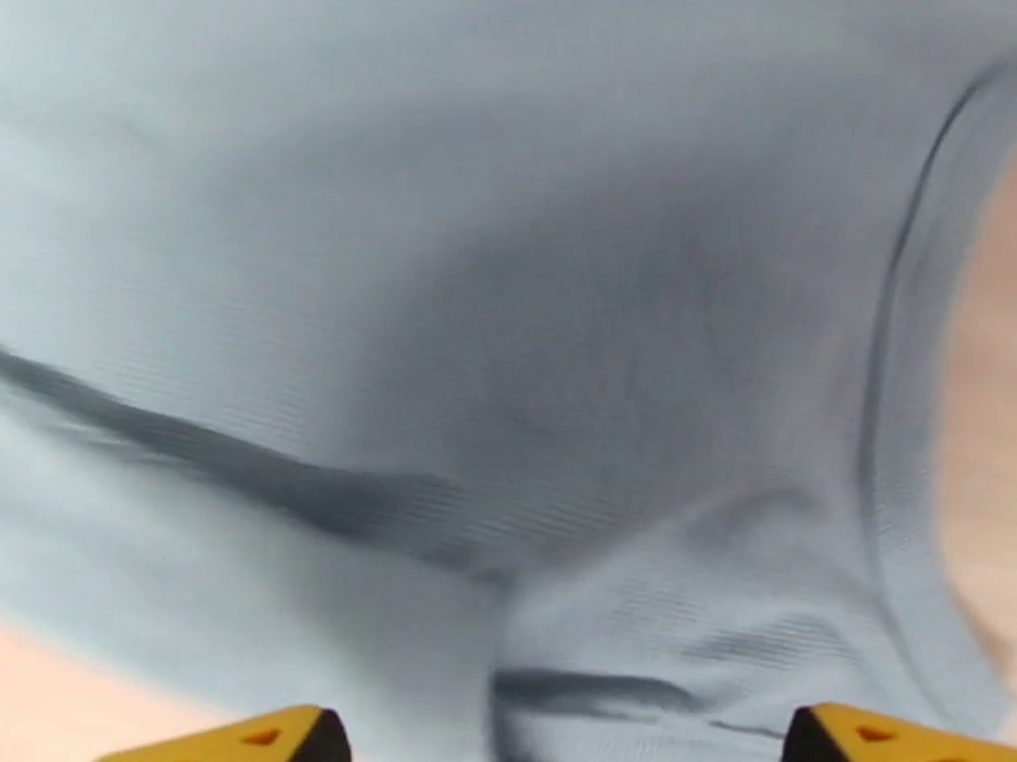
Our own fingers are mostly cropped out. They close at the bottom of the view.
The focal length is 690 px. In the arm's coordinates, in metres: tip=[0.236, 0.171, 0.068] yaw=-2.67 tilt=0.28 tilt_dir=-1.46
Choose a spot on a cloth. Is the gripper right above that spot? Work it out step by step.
Cloth: pixel (440, 295)
Going straight down, the gripper lands at: (566, 593)
Error right in the picture ≈ -0.021 m
Error up in the picture ≈ 0.061 m
Picture right, in the arm's axes = (cos(yaw), sin(yaw)) = (cos(-2.67), sin(-2.67)) = (-0.891, -0.454)
Picture up, in the arm's axes = (-sin(yaw), cos(yaw)) = (0.454, -0.891)
Move = error right × picture right + error up × picture up = -0.021 × (-0.891, -0.454) + 0.061 × (0.454, -0.891) = (0.046, -0.045) m
Goal = tip + move = (0.236, 0.171) + (0.046, -0.045) = (0.282, 0.126) m
Length of the move = √(0.046² + (-0.045)²) = 0.064 m
Lined up (within 0.02 m)? 0.064 ≥ 0.02, so no
